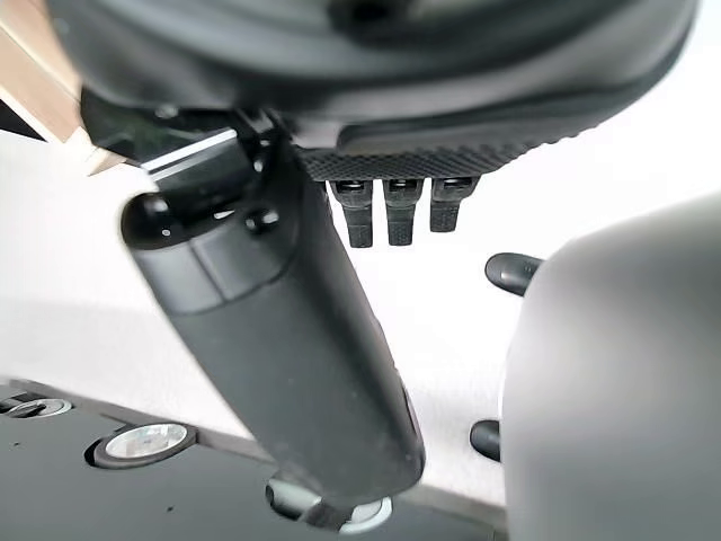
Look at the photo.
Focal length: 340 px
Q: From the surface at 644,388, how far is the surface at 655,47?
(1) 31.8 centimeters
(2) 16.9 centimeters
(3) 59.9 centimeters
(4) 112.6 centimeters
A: (2)
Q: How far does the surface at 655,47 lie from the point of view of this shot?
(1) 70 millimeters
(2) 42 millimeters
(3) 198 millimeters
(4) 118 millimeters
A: (2)
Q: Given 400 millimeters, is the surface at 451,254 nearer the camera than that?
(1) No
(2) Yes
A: (1)
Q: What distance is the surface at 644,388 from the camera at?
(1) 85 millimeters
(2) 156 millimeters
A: (2)
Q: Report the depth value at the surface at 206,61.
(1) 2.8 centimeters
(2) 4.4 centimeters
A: (2)
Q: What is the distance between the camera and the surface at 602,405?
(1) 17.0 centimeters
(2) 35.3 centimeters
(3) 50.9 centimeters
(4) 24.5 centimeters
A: (1)
